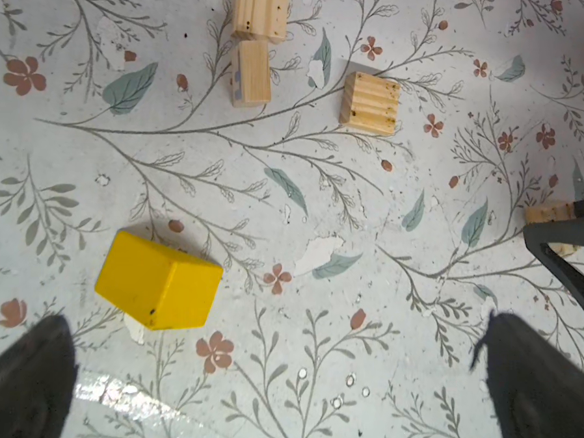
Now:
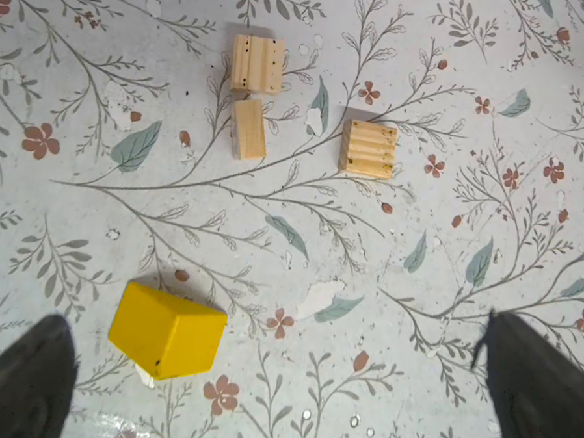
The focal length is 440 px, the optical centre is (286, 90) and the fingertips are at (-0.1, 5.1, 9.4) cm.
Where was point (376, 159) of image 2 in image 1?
[379, 113]
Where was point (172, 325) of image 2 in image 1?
[168, 273]
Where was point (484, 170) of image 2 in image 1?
[481, 132]
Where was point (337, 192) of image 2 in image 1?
[337, 147]
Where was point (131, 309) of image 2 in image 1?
[121, 259]
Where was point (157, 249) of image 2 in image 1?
[150, 198]
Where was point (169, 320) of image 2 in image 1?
[164, 268]
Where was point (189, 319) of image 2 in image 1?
[185, 268]
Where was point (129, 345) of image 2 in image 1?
[119, 296]
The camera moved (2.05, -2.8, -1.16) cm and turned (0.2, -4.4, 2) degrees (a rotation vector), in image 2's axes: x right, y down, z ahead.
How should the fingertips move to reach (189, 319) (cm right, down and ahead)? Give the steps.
Match in image 1: (185, 268)
Lens distortion: small, but non-square pixels can throw off triangulation
Depth by eye ≈ 22.2 cm
Right of the camera ≈ -4.9 cm
Down from the camera ≈ 10.8 cm
From the fingertips = (right, down, depth) - fingertips = (-4.9, 10.8, 22.2) - (-0.1, 5.1, 9.4) = (-4.8, 5.7, 12.8) cm
Between the fingers? no
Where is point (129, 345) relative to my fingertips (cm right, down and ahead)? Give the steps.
Match in image 1: (119, 296)
Lens distortion: small, but non-square pixels can throw off triangulation
Depth by eye ≈ 22.4 cm
Right of the camera ≈ -7.9 cm
Down from the camera ≈ 12.2 cm
From the fingertips = (right, down, depth) - fingertips = (-7.9, 12.2, 22.4) - (-0.1, 5.1, 9.4) = (-7.8, 7.1, 13.0) cm
Between the fingers? no
